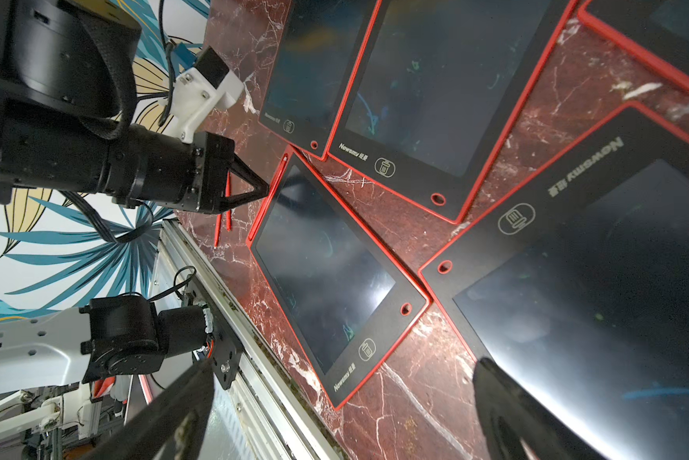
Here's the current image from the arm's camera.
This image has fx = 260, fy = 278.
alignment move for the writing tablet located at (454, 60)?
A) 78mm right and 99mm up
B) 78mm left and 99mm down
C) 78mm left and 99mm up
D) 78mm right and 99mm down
A
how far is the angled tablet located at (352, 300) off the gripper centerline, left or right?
8mm right
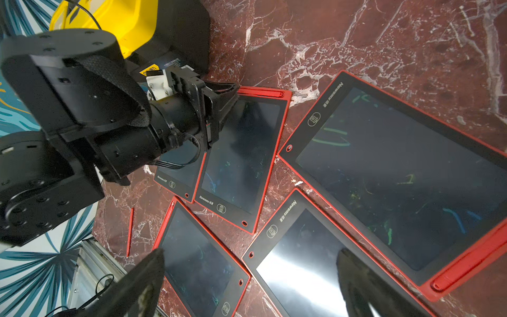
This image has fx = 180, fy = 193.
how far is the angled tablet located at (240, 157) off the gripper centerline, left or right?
18mm left
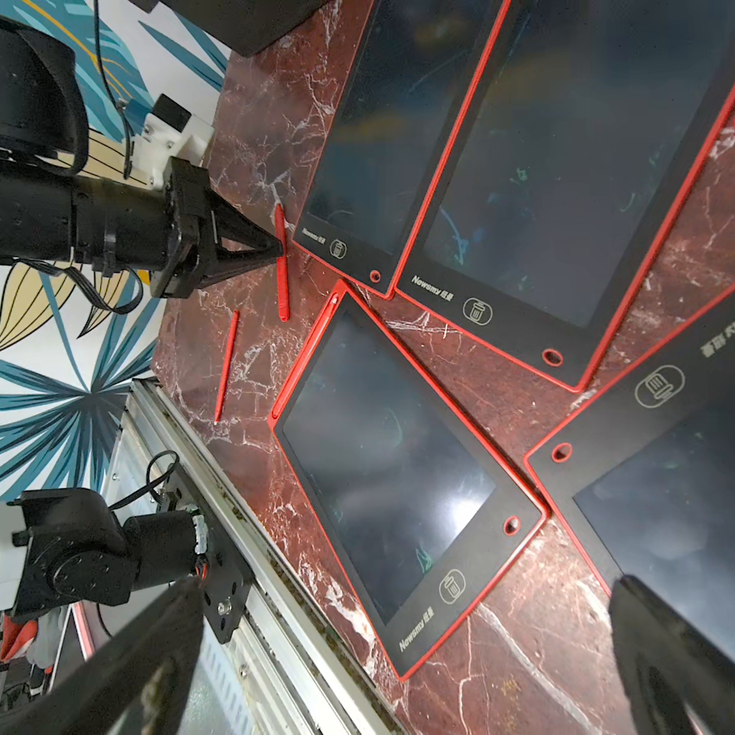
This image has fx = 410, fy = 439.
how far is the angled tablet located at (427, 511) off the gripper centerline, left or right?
14mm right
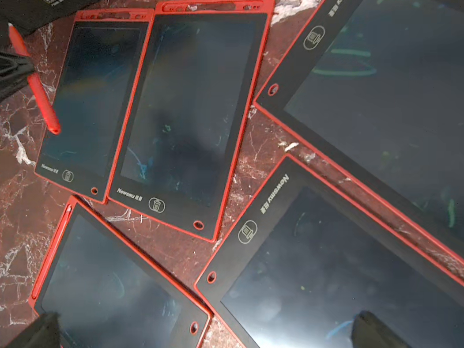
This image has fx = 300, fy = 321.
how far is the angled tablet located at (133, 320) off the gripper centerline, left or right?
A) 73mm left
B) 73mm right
A
